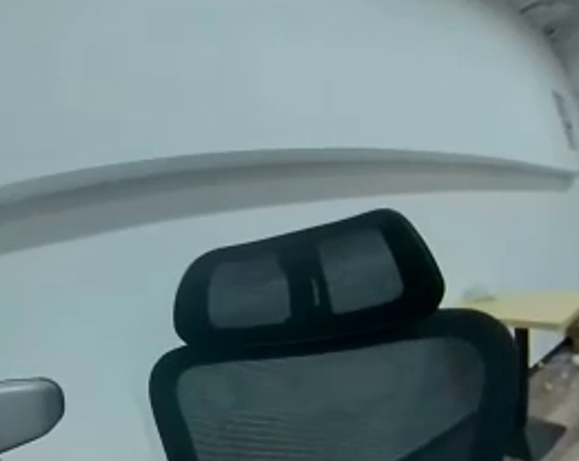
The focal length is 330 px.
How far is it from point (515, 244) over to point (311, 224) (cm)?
160.3 centimeters
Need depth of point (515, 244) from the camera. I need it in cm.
208.7 centimeters
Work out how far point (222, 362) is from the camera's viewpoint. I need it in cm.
45.1 centimeters
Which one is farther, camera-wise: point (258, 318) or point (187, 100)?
Point (187, 100)
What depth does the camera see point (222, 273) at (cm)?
48.0 centimeters
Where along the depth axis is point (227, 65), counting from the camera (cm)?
110.5 centimeters
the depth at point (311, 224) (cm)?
129.7 centimeters
